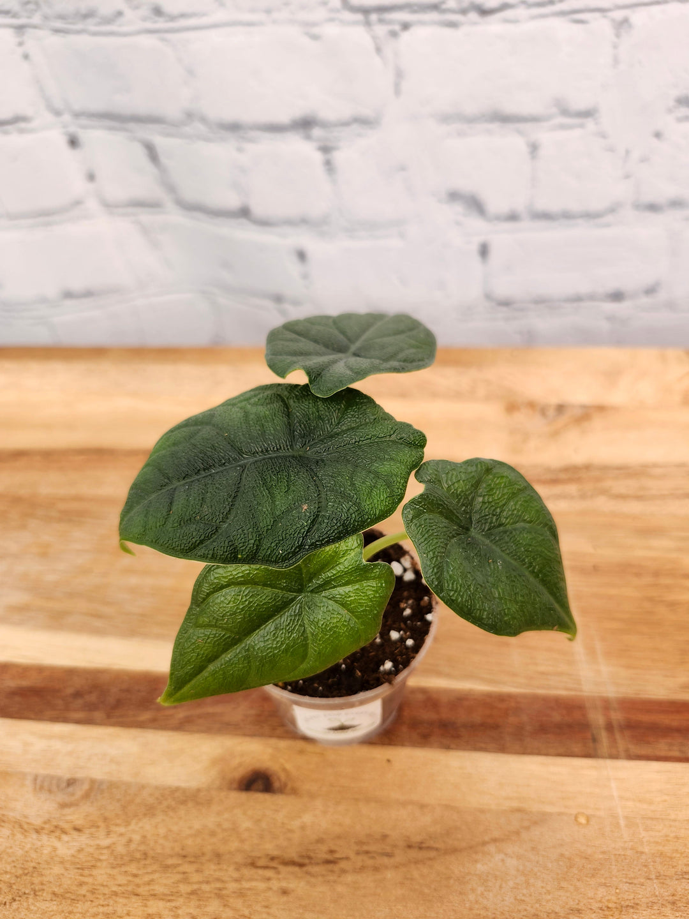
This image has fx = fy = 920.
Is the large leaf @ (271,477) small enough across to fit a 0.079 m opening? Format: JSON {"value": true}
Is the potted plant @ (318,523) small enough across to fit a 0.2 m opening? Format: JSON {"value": true}
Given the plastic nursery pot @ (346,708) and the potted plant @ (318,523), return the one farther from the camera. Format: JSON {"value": "plastic nursery pot"}
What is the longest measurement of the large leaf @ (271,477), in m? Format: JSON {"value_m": 0.100}
